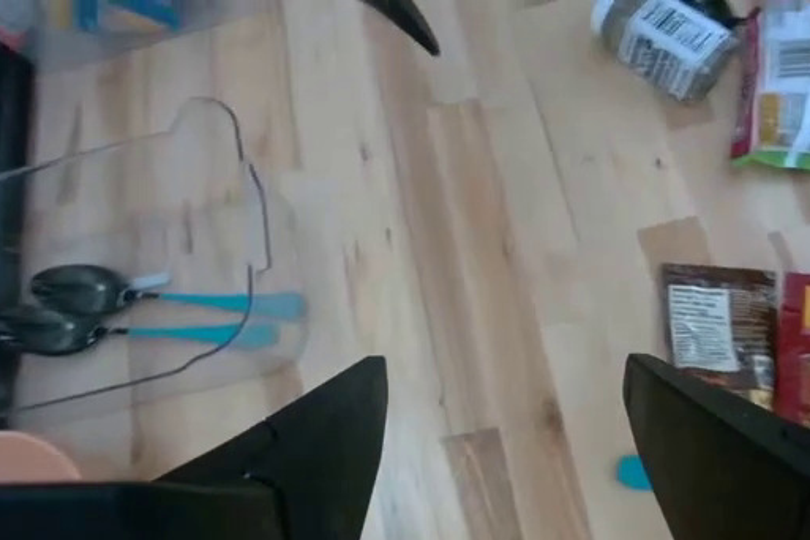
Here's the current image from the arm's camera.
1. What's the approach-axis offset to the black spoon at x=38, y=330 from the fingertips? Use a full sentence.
Depth-wise, along the approach, the black spoon at x=38, y=330 lies in front of the fingers by 24.0 centimeters.
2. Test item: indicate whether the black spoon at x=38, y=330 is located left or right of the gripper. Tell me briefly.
The black spoon at x=38, y=330 lies to the gripper's left.
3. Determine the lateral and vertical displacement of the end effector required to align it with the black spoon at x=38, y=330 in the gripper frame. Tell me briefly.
You'd move 32.5 centimeters left and 9.9 centimeters down.
